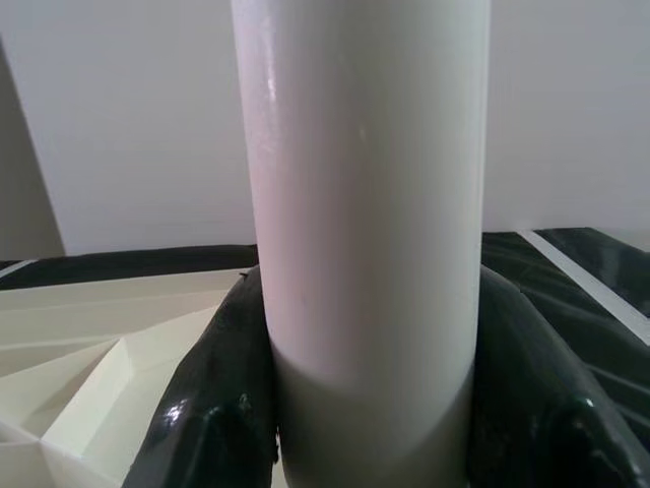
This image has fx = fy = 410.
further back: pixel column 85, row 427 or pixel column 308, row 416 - pixel column 85, row 427
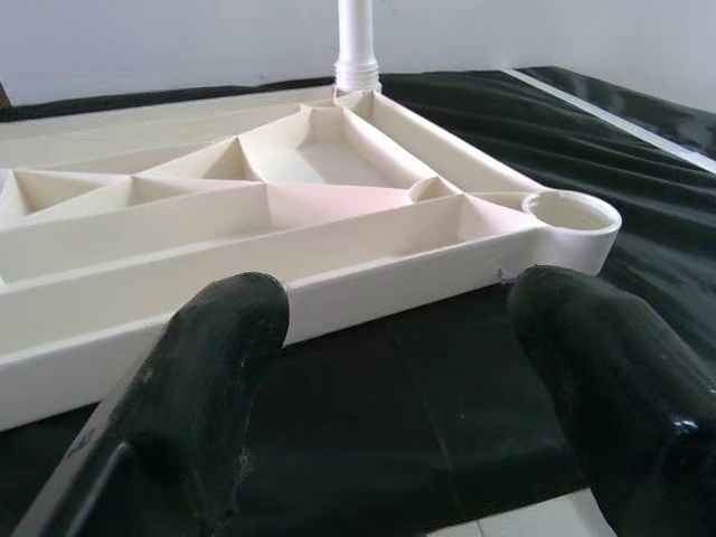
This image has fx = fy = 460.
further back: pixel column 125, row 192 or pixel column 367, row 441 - pixel column 125, row 192
